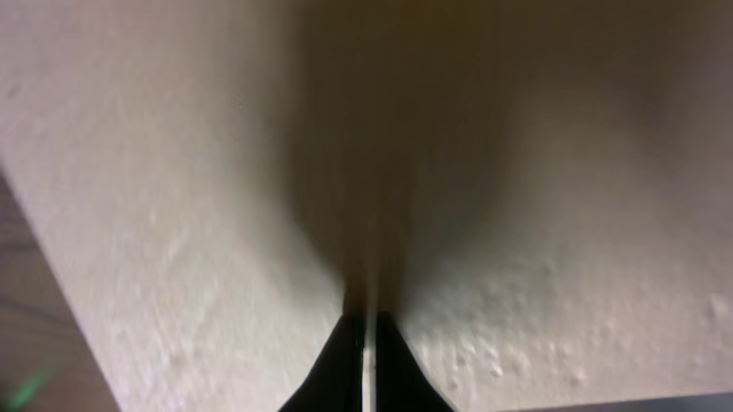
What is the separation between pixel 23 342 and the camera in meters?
0.257

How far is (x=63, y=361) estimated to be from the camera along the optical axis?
0.866 feet

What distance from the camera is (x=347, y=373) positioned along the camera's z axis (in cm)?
6.3

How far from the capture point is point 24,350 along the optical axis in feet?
0.855

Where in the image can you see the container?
(173, 172)

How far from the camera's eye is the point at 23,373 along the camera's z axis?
0.270 m

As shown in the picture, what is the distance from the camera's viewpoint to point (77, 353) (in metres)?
0.261
